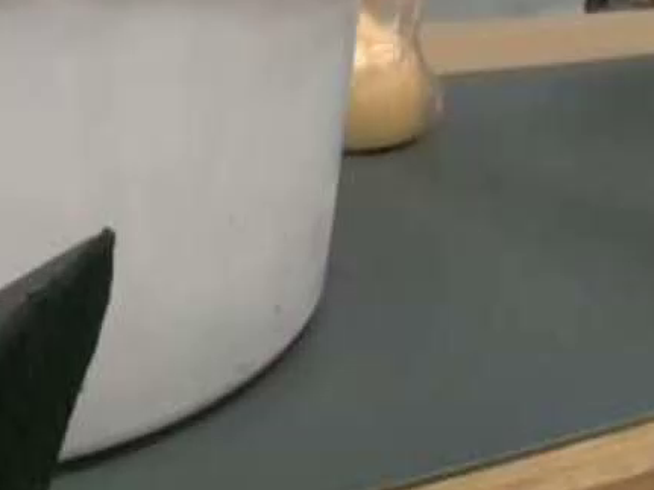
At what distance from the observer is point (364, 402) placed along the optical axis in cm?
23.3

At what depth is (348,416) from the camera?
22.8 centimetres

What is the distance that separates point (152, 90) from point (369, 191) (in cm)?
20.4

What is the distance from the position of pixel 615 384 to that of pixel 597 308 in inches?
1.69

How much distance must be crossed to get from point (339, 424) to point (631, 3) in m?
2.131

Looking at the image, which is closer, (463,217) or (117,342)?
(117,342)

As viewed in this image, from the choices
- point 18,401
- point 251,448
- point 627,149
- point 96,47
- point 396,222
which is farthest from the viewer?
point 627,149

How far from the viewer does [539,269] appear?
0.992ft

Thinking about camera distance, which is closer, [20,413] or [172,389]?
[20,413]

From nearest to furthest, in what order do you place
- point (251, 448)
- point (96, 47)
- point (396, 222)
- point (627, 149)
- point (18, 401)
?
point (18, 401), point (96, 47), point (251, 448), point (396, 222), point (627, 149)

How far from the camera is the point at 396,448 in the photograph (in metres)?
0.215

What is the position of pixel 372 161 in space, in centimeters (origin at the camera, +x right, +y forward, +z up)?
(2.6, 41.3, 3.5)

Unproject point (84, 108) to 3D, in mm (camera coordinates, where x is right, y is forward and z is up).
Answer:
(-57, 179, 24)

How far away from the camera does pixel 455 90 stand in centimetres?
55.1

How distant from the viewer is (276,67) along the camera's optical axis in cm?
20.6

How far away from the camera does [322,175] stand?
0.242 metres

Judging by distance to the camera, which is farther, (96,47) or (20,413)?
(96,47)

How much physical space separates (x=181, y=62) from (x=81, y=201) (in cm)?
3.7

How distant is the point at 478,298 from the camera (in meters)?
0.285

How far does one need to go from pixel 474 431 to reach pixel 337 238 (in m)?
0.124

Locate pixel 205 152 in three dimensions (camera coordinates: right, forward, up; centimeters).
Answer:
(-3.3, 20.3, 1.9)

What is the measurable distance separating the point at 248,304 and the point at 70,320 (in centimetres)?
12.2

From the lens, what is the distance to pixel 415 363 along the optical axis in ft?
0.818
